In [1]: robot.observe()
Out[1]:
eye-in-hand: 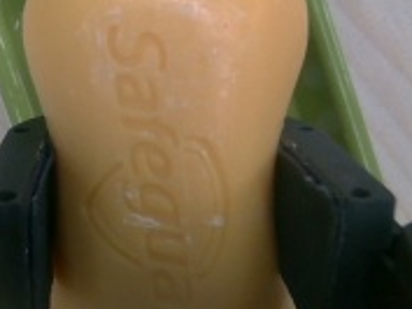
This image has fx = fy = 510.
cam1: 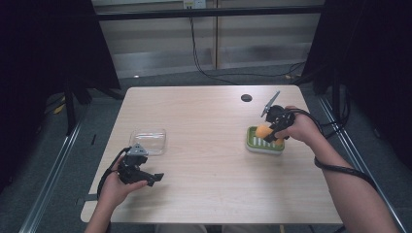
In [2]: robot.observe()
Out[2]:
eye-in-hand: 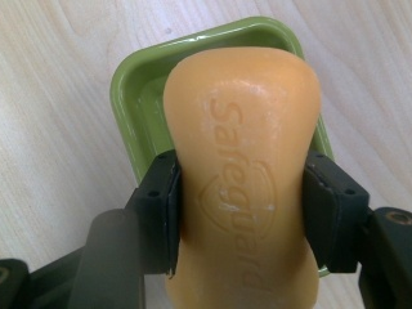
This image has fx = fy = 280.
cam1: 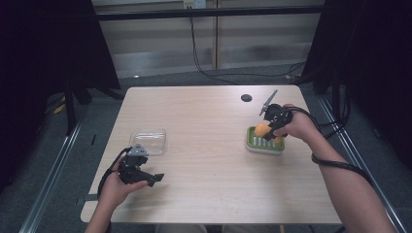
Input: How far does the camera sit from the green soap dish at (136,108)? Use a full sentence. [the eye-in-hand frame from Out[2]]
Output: The green soap dish at (136,108) sits 13.6 centimetres from the camera.
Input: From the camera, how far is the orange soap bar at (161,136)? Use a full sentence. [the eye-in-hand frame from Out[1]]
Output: The z-distance from the camera to the orange soap bar at (161,136) is 7.4 centimetres.
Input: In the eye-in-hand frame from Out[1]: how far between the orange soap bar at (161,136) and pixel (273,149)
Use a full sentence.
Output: A straight line from the orange soap bar at (161,136) to pixel (273,149) would be 2.1 centimetres long.
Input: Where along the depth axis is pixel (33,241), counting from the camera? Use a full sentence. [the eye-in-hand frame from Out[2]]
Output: The estimated depth of pixel (33,241) from the camera is 16.3 centimetres.
